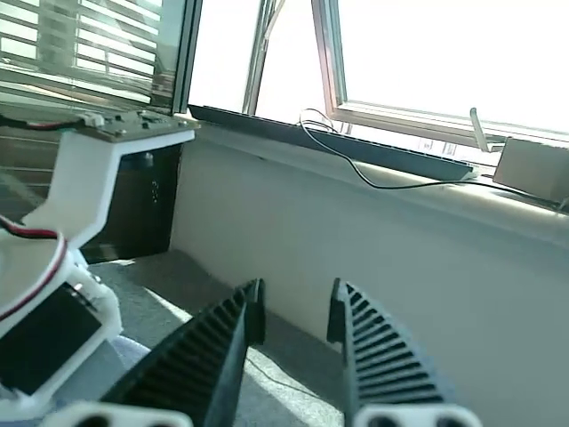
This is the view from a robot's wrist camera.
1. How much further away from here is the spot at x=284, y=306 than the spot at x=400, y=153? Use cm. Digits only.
16.8
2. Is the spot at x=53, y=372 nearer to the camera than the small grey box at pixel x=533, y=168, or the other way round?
spot at x=53, y=372
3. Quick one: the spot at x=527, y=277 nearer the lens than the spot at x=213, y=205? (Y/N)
Y
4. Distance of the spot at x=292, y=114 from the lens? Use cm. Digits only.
93.7
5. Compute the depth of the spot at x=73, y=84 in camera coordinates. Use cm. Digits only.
64.4
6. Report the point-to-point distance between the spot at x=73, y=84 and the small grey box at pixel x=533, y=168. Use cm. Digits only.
66.0
